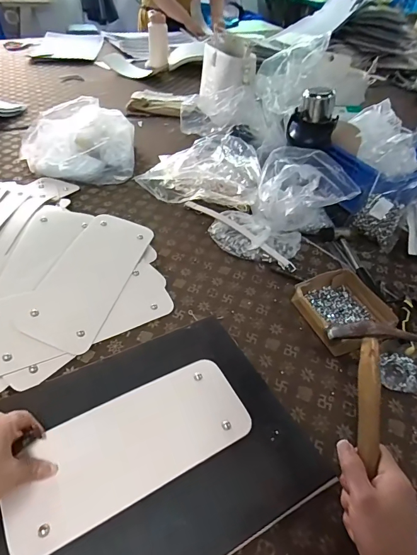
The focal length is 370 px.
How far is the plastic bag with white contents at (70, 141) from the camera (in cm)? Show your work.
Opposite edges: (21, 142), (134, 142)
Real size ≈ 29.8 cm
Size in pixels = 134 - 21 = 113 px
Distance from the camera = focal length * real size / size in pixels = 370 * 29.8 / 113 = 97.6 cm
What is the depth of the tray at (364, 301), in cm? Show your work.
Opposite edges: (304, 281), (357, 350)
Real size ≈ 15.1 cm
Size in pixels = sqrt((357 - 304)^2 + (350 - 281)^2) = 87 px
Distance from the camera = focal length * real size / size in pixels = 370 * 15.1 / 87 = 64.2 cm
